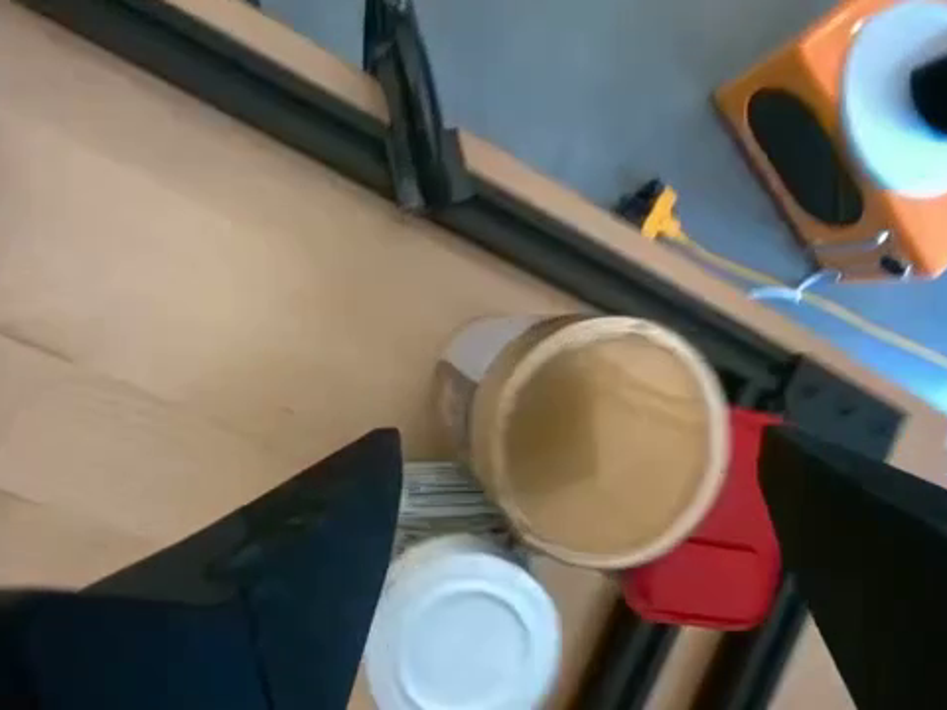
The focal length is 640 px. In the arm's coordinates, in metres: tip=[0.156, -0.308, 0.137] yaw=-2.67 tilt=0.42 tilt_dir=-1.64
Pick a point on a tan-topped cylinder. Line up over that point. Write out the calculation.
Tan-topped cylinder: at (582, 401)
Going straight down, the gripper lands at: (527, 438)
Gap right in the picture ≈ 0.013 m
Gap up in the picture ≈ 0.009 m
Picture right, in the arm's axes = (cos(yaw), sin(yaw)) = (cos(-2.67), sin(-2.67)) = (-0.891, -0.454)
Picture up, in the arm's axes = (-sin(yaw), cos(yaw)) = (0.454, -0.891)
Move = gap right × picture right + gap up × picture up = 0.013 × (-0.891, -0.454) + 0.009 × (0.454, -0.891) = (-0.007, -0.014) m
Goal = tip + move = (0.156, -0.308) + (-0.007, -0.014) = (0.149, -0.322) m
Distance to move = √((-0.007)² + (-0.014)²) = 0.016 m
Lined up before moving (within 0.02 m)? 0.016 < 0.02, so yes
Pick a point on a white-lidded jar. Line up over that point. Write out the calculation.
White-lidded jar: at (464, 628)
Going straight down, the gripper lands at: (527, 438)
Gap right in the picture ≈ -0.012 m
Gap up in the picture ≈ -0.044 m
Picture right, in the arm's axes = (cos(yaw), sin(yaw)) = (cos(-2.67), sin(-2.67)) = (-0.891, -0.454)
Picture up, in the arm's axes = (-sin(yaw), cos(yaw)) = (0.454, -0.891)
Move = gap right × picture right + gap up × picture up = -0.012 × (-0.891, -0.454) + (-0.044) × (0.454, -0.891) = (-0.009, 0.045) m
Goal = tip + move = (0.156, -0.308) + (-0.009, 0.045) = (0.147, -0.263) m
Distance to move = √((-0.009)² + 0.045²) = 0.046 m
Lined up before moving (within 0.02 m)? 0.046 ≥ 0.02, so no
